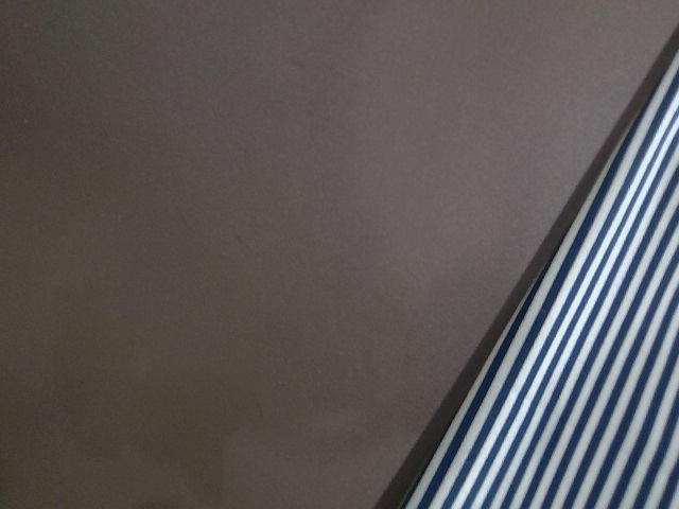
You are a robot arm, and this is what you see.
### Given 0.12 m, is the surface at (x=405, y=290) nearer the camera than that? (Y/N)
N

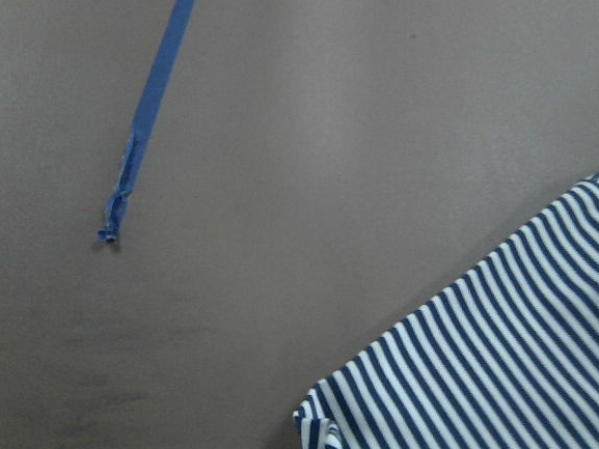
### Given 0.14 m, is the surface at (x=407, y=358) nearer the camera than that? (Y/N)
N

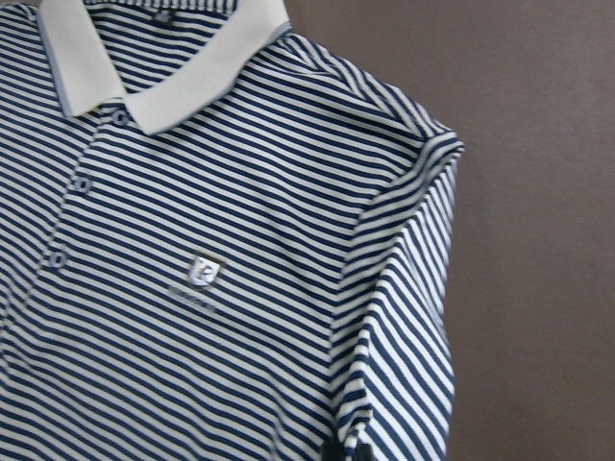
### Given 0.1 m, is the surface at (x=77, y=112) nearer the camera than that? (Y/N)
N

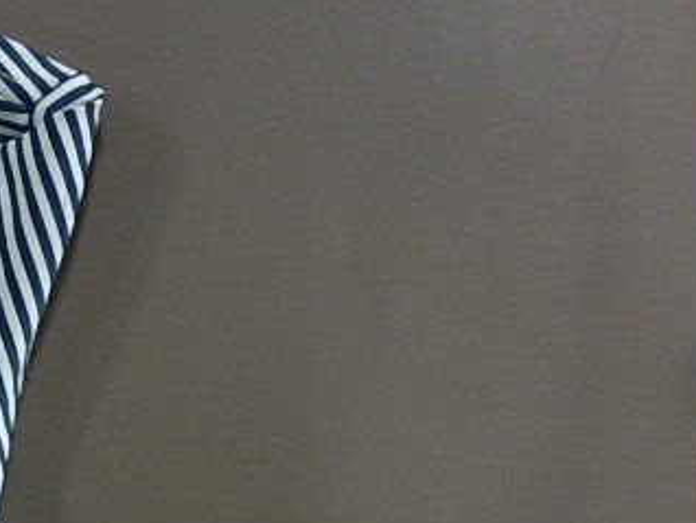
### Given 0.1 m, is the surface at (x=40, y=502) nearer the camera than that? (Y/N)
N

